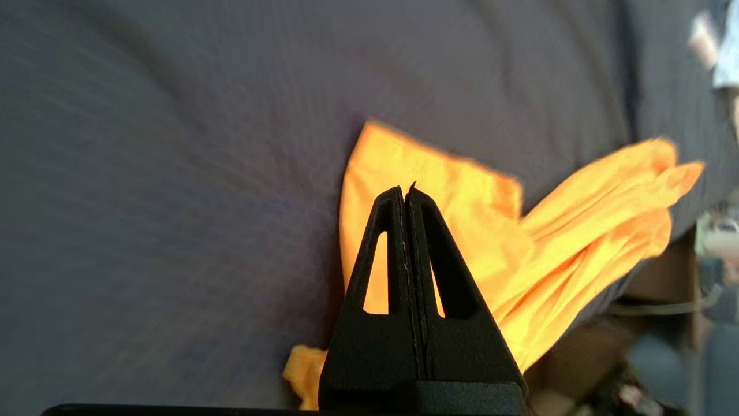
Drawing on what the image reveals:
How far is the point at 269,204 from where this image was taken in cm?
18.8

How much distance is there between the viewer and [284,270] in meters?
0.191

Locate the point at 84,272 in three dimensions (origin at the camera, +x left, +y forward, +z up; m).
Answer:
(0.106, 0.138, -0.021)

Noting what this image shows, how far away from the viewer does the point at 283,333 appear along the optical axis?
188 millimetres

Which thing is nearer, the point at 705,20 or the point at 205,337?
the point at 205,337

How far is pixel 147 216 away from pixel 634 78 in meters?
0.532

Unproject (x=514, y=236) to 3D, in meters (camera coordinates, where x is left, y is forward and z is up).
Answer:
(-0.109, 0.285, -0.016)

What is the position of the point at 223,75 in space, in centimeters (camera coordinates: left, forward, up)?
(6.7, 17.1, 6.4)

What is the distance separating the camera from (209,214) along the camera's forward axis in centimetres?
16.8

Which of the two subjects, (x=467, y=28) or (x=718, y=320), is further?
(x=718, y=320)

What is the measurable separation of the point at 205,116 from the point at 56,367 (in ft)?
0.362

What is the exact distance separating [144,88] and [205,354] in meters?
0.115

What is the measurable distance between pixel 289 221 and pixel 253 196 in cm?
2.3

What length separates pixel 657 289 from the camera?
4.201ft

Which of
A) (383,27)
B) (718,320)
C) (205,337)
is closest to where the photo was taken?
(205,337)

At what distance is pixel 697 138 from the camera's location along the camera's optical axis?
713 millimetres

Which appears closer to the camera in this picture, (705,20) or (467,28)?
(467,28)

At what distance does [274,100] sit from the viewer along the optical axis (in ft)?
0.618

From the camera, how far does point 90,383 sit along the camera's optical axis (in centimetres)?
14.0

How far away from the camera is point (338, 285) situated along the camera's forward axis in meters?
0.210

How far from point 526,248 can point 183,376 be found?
24.1 cm

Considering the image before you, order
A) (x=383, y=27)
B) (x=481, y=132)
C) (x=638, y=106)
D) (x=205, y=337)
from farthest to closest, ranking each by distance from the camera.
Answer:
(x=638, y=106) → (x=481, y=132) → (x=383, y=27) → (x=205, y=337)

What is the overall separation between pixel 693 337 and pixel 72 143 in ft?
5.466
